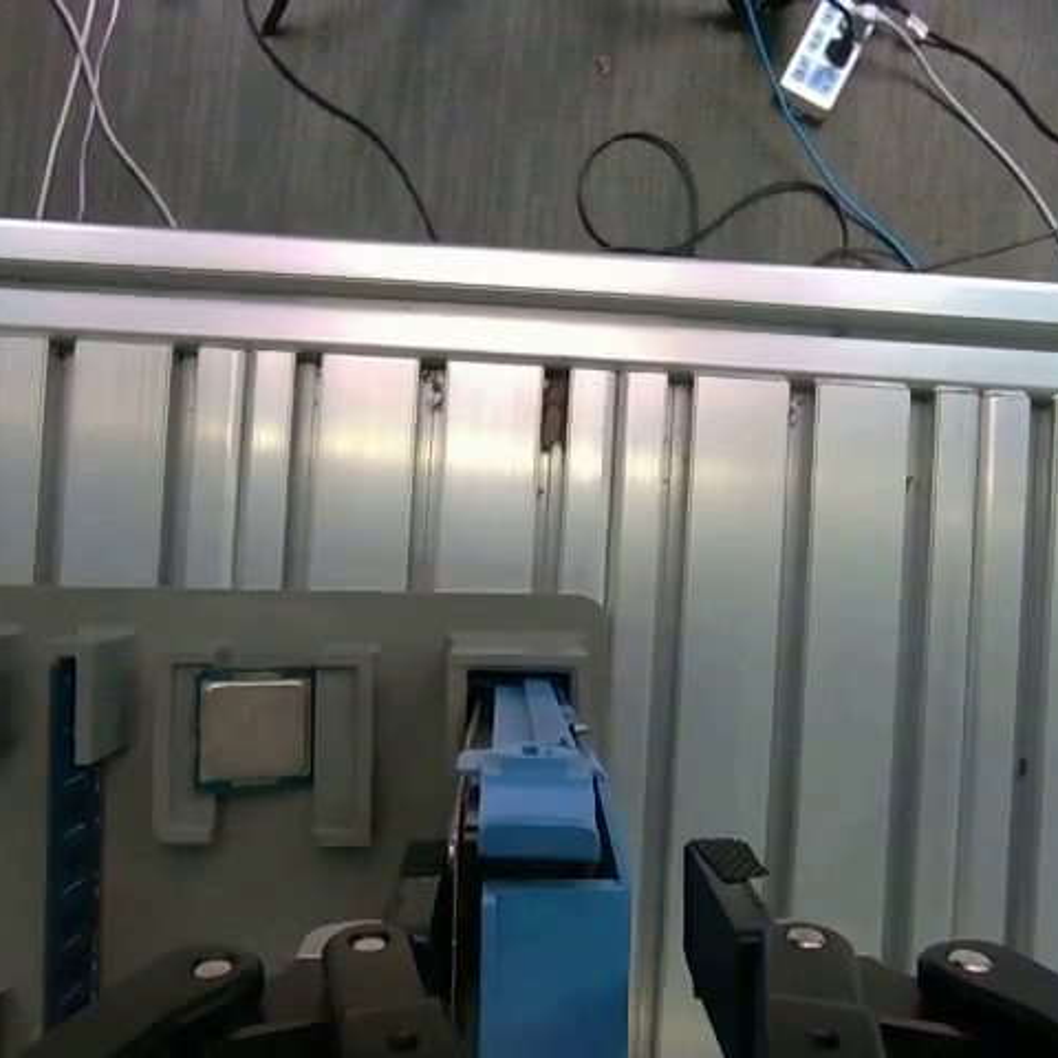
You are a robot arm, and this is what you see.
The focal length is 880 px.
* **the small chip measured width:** 3 cm
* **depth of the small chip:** 26 cm
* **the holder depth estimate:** 27 cm
